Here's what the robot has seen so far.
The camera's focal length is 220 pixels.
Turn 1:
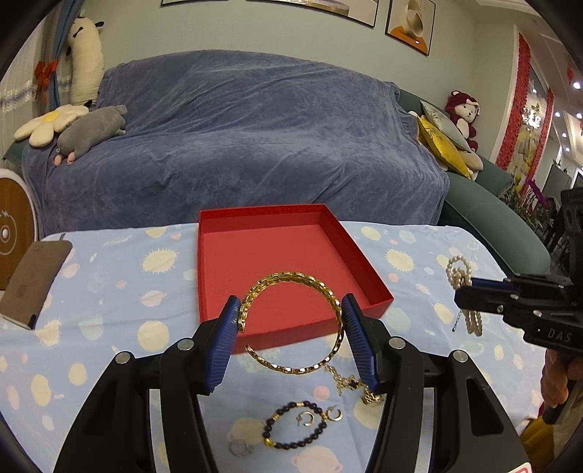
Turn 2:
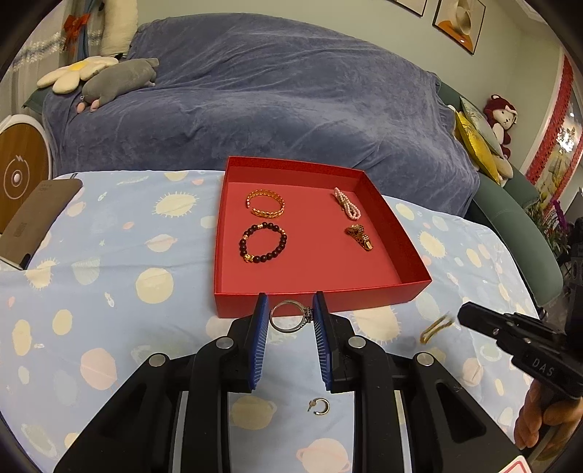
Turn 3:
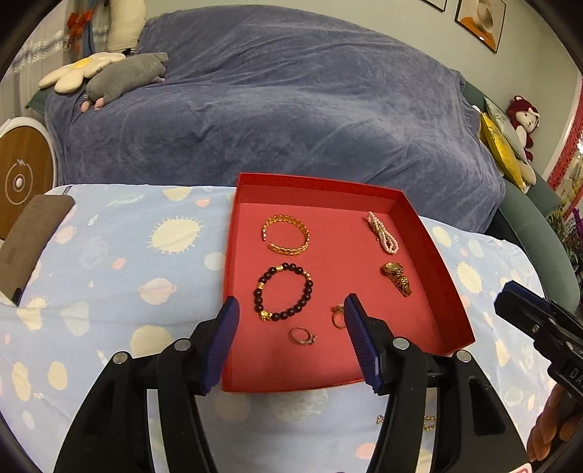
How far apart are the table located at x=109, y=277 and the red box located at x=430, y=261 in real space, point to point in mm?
382
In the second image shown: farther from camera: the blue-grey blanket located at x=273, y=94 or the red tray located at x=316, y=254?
blue-grey blanket
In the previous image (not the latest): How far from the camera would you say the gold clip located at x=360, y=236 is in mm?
316
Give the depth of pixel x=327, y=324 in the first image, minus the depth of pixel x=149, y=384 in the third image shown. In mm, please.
191
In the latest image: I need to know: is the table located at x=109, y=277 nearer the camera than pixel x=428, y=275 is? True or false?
true
